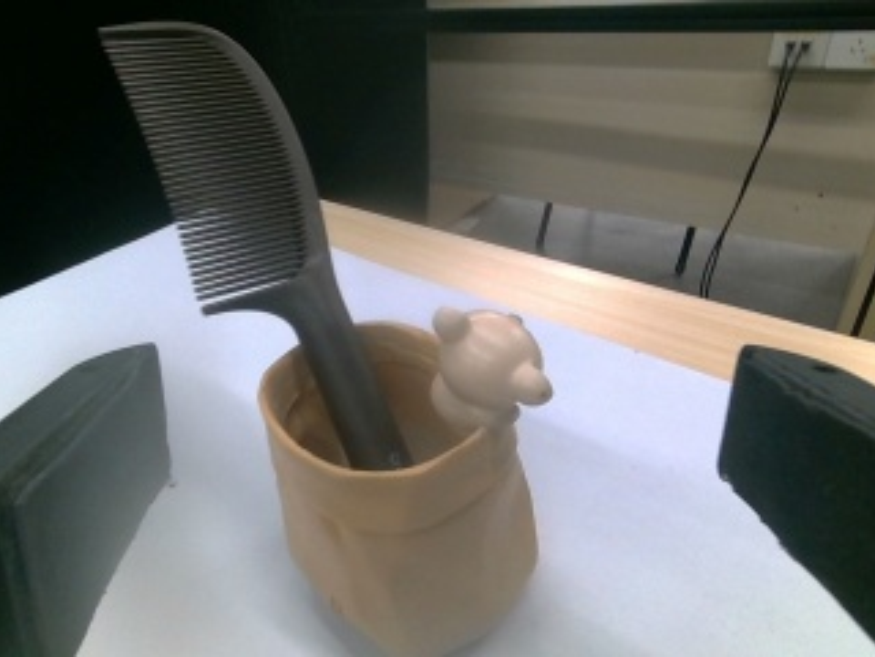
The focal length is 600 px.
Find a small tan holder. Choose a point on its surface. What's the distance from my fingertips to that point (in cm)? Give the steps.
Where the fingertips would meet: pixel (434, 362), depth ≈ 11.2 cm
Small tan holder: pixel (411, 540), depth ≈ 15.4 cm
Forward = object depth - fingertip depth = 15.4 - 11.2 = 4.2 cm
Right of the fingertips ≈ -0.3 cm
Down from the fingertips ≈ 4.9 cm
Straight-line distance = √(forward² + right² + down²) = √(4.2² + (-0.3)² + 4.9²) = 6.5 cm
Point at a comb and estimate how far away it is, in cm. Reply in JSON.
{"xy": [228, 157], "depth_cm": 19.1}
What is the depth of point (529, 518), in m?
0.18
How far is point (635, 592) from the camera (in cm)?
19.4
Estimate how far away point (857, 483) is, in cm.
6.9
